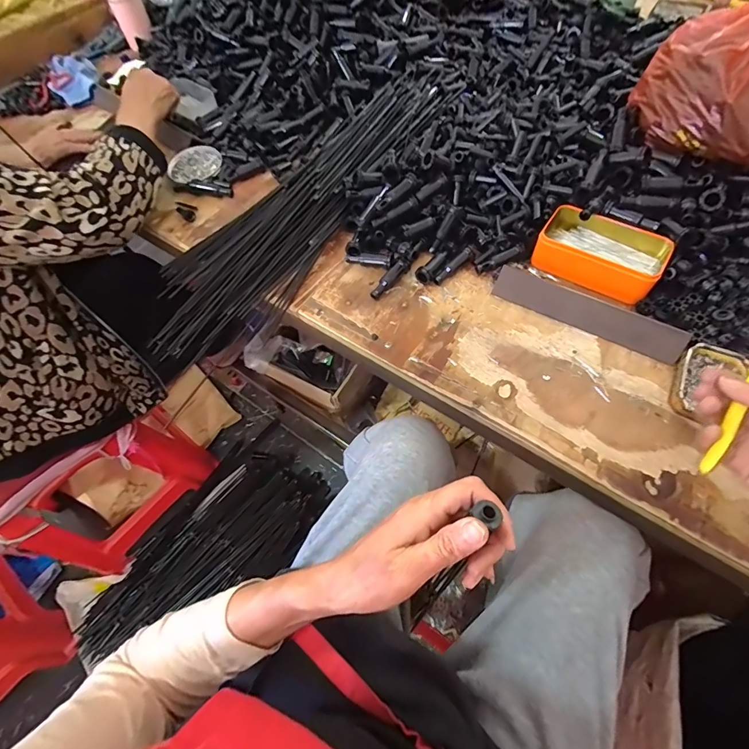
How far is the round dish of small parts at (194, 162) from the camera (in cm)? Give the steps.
Edge pixels: (166, 170), (222, 159)
True size ≈ 9.8 cm
Apparent size = √((222 - 166)² + (170 - 159)²) = 57 px
Focal length ≈ 410 px
Distance from the camera = focal length × true size / apparent size = 410 × 9.8 / 57 = 70.5 cm
